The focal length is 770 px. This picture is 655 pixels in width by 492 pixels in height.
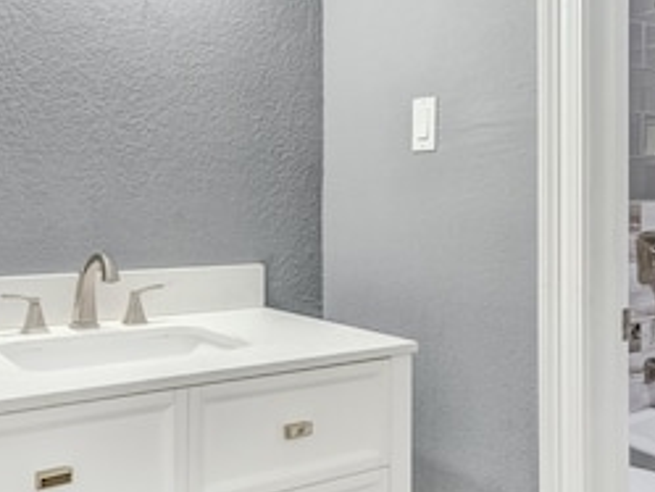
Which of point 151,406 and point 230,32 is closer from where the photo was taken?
point 151,406

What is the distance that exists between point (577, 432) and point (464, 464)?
30 cm

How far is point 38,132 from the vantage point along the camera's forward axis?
1554 millimetres

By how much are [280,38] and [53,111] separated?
59 centimetres

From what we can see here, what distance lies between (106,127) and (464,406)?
0.95 meters

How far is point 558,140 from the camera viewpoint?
1355mm

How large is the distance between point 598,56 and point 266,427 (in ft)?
2.77

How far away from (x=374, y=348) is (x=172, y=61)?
2.63 feet

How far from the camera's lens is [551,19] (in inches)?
53.2

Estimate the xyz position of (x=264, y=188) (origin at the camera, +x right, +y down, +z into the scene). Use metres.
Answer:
(-0.16, -0.14, 1.86)

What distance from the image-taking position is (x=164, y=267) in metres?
1.74

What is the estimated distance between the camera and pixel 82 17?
159cm

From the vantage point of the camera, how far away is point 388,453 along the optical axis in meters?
1.46

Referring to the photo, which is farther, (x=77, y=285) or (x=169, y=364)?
(x=77, y=285)

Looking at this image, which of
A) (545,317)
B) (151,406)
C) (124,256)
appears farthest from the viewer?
(124,256)

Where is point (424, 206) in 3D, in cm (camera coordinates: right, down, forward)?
(20, -9, 165)

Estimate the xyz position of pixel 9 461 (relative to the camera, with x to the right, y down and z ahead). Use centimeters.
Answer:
(-44, 30, 108)

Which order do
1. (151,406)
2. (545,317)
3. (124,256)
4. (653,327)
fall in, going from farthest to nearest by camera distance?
(653,327)
(124,256)
(545,317)
(151,406)

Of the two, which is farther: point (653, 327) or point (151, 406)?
point (653, 327)

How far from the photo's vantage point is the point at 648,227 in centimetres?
265

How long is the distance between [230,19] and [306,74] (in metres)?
0.24

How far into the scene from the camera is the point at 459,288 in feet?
5.19

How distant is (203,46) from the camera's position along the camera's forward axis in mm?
1749
